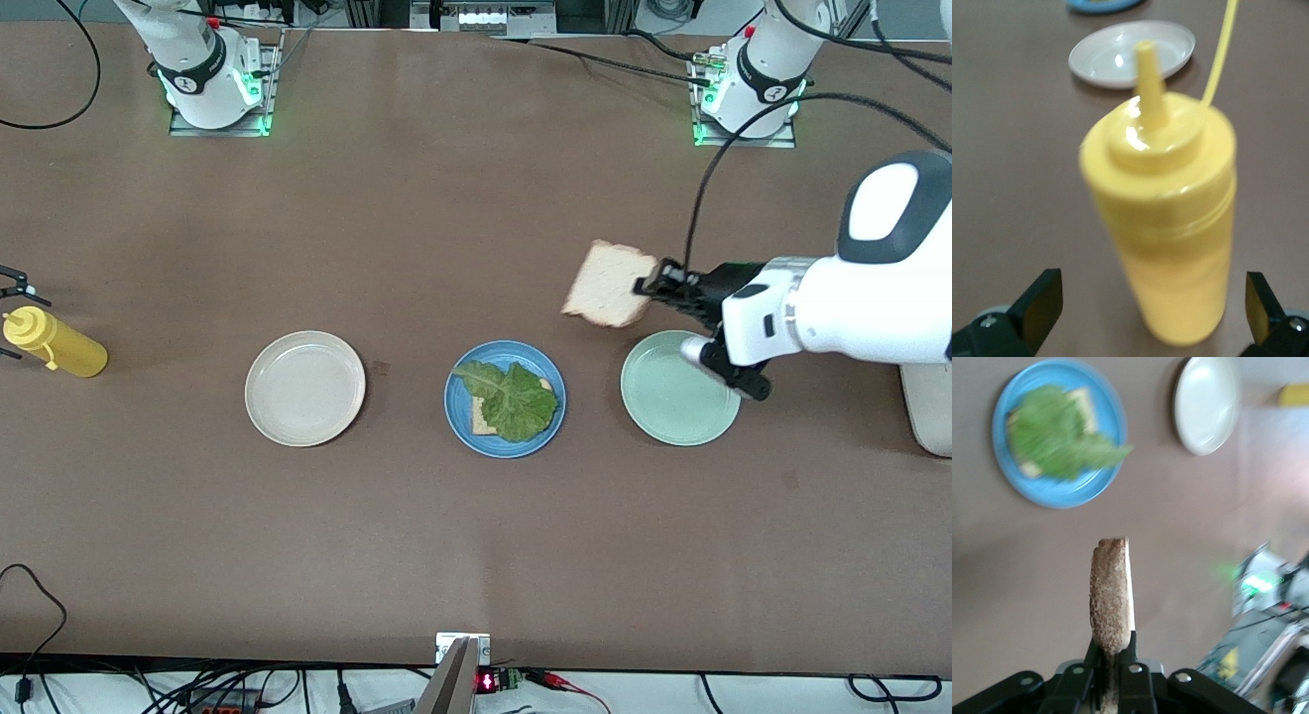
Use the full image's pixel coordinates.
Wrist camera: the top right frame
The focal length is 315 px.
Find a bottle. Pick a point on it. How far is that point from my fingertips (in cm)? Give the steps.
Where the fingertips would meet: at (1156, 277), depth ≈ 16.4 cm
Bottle: at (1168, 210), depth ≈ 11.3 cm
Ahead = object depth - fingertip depth = 11.3 - 16.4 = -5.1 cm
Right of the fingertips ≈ 0.8 cm
Down from the fingertips ≈ -4.3 cm
Total distance = √(ahead² + right² + down²) = √((-5.1)² + 0.8² + (-4.3)²) = 6.7 cm
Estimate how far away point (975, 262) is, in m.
0.277
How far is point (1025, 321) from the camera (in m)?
0.114
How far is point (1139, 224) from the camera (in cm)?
11.9
